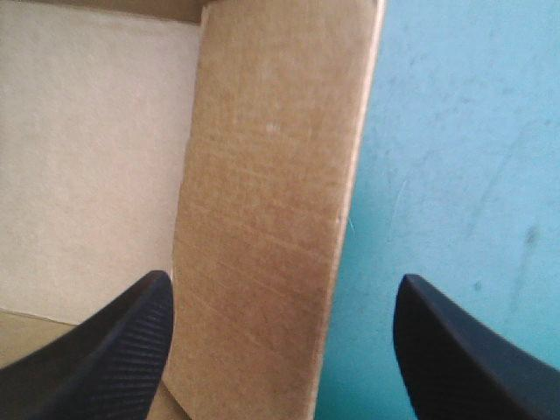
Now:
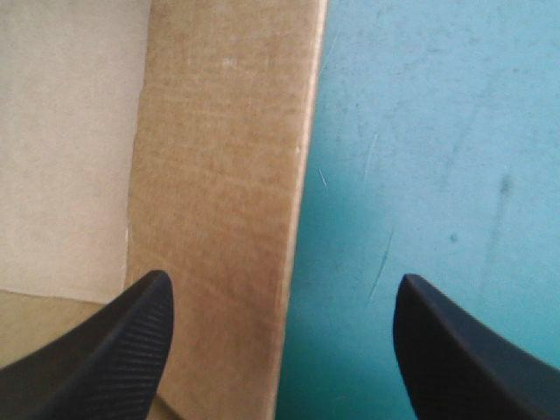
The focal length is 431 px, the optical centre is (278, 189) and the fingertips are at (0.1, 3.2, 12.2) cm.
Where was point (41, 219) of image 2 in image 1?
[81, 252]
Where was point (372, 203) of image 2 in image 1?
[398, 248]
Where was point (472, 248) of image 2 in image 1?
[496, 297]
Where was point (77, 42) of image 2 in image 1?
[119, 85]
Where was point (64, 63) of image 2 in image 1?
[105, 105]
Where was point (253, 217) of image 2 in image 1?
[292, 277]
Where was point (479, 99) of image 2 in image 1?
[509, 149]
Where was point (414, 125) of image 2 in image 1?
[443, 174]
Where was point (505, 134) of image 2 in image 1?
[533, 185]
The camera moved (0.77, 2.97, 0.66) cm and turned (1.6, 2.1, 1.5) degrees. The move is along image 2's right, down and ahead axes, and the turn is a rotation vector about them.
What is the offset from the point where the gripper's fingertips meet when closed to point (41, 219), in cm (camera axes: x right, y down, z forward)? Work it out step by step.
In image 1: (81, 252)
Lens distortion: small
With the camera's turn undone = (81, 252) rotated by (-1.6, -2.1, -1.5) degrees = (63, 271)
Parallax in y = 271 - 219 = 52 px
Pixels from centre = 271 - 189 = 82 px
Depth = (focal length * move down - pixels from centre * move ahead) / parallax = (431 * 2.97 - 82 * 0.66) / 52 = (1280.07 - 54.12) / 52 = 1225.95 / 52 = 23.6 cm
Right of the camera = (x - centre x) * depth / focal length = (41 - 278) * 23.6 / 431 = -13.0 cm
Down from the camera = (y - centre y) * depth / focal length = (219 - 189) * 23.6 / 431 = 1.6 cm
Offset = (right, down, depth) - fingertips = (-13.0, 1.6, 23.6) - (0.1, 3.2, 12.2) = (-13.1, -1.6, 11.4) cm
Would closing now pinch that exact spot? no
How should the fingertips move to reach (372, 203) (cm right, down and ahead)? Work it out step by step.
In image 1: (398, 248)
Lens distortion: small
With the camera's turn undone = (398, 248) rotated by (-1.6, -2.1, -1.5) degrees = (383, 257)
Parallax in y = 257 - 203 = 54 px
Pixels from centre = 257 - 189 = 68 px
Depth = (focal length * move down - pixels from centre * move ahead) / parallax = (431 * 2.97 - 68 * 0.66) / 54 = (1280.07 - 44.88) / 54 = 1235.19 / 54 = 22.9 cm
Right of the camera = (x - centre x) * depth / focal length = (372 - 278) * 22.9 / 431 = 5.0 cm
Down from the camera = (y - centre y) * depth / focal length = (203 - 189) * 22.9 / 431 = 0.7 cm
Offset = (right, down, depth) - fingertips = (5.0, 0.7, 22.9) - (0.1, 3.2, 12.2) = (4.9, -2.5, 10.7) cm
Would closing now pinch that exact spot? no
